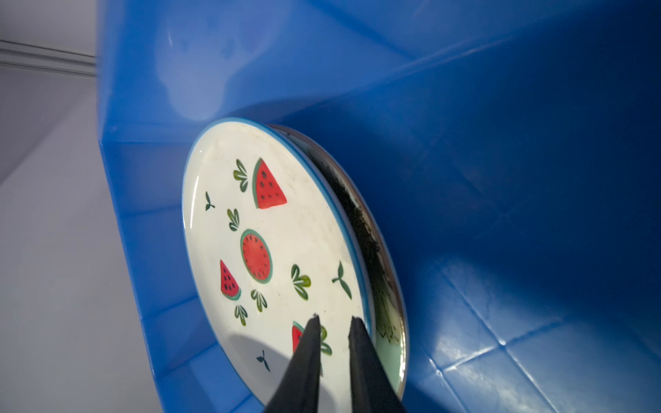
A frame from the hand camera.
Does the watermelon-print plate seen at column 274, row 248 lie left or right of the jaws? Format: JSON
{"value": "left"}
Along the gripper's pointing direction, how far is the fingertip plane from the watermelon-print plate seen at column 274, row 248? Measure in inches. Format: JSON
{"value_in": 2.6}
